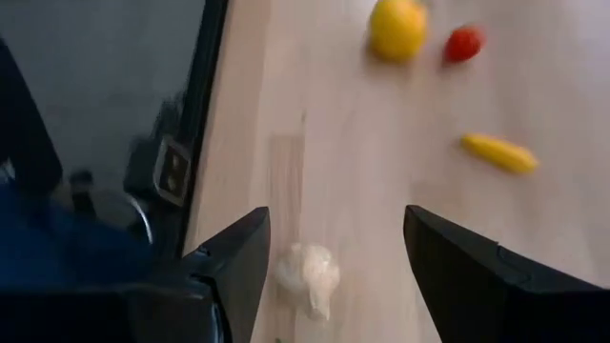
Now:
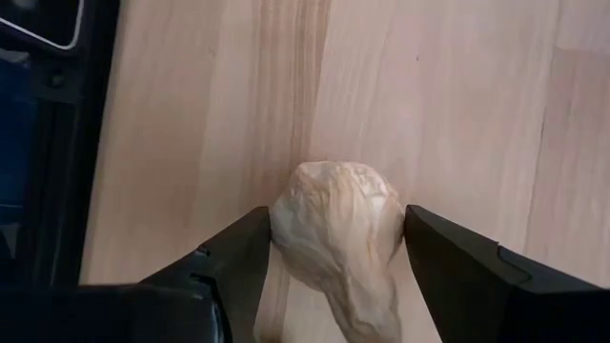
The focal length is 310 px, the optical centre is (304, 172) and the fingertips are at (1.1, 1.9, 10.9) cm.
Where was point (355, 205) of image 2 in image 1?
[315, 264]
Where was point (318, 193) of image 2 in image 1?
[299, 258]
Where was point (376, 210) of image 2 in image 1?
[324, 266]
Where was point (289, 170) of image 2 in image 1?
[288, 248]
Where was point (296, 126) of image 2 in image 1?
[291, 224]
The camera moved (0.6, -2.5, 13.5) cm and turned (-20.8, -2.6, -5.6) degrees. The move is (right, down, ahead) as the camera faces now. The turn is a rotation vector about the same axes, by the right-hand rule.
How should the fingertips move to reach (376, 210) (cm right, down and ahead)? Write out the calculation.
Match in image 1: (324, 266)
Lens distortion: small
Corrected for the turn = (324, 266) rotated by (20.8, 2.6, 5.6) degrees = (334, 153)
Parallax in y = 153 - 210 = -57 px
Pixels from centre = 153 - 172 = -19 px
Depth = (focal length * move down - pixels from centre * move ahead) / parallax = (310 * (-2.5) - (-19) * 13.5) / (-57) = (-775 - (-256.5)) / (-57) = -518.5 / (-57) = 9.1 cm
Right of the camera = (x - centre x) * depth / focal length = (376 - 304) * 9.1 / 310 = 2.1 cm
Down from the camera = (y - centre y) * depth / focal length = (210 - 172) * 9.1 / 310 = 1.1 cm
From the fingertips = (right, down, depth) - fingertips = (2.1, 1.1, 9.1) - (1.1, 1.9, 10.9) = (1.0, -0.8, -1.8) cm
Between the fingers? maybe
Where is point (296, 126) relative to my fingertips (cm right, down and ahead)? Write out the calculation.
Match in image 1: (291, 224)
Lens distortion: small, but the parallax is too slight for a reliable depth
Depth ≈ 13.3 cm
Right of the camera = (x - centre x) * depth / focal length = (296 - 304) * 13.3 / 310 = -0.3 cm
Down from the camera = (y - centre y) * depth / focal length = (126 - 172) * 13.3 / 310 = -2.0 cm
From the fingertips = (right, down, depth) - fingertips = (-0.3, -2.0, 13.3) - (1.1, 1.9, 10.9) = (-1.4, -3.9, 2.4) cm
Between the fingers? no
